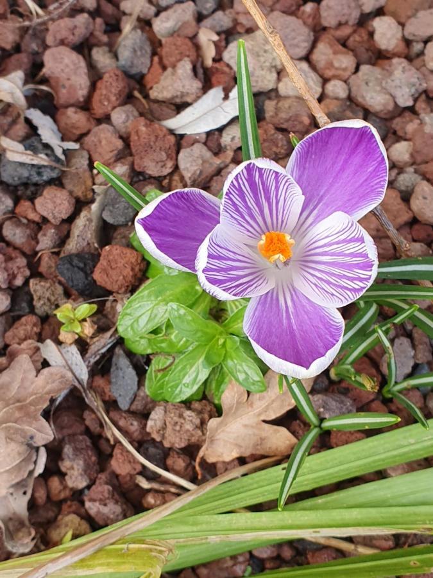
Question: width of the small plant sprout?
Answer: About 1.5 cm

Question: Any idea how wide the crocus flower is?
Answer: About 6.5 cm

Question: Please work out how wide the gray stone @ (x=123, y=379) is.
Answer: About 1.0 cm

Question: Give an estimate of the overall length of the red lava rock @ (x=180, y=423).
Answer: About 2.5 cm

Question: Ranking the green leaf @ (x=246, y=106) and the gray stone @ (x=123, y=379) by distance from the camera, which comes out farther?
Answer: The gray stone

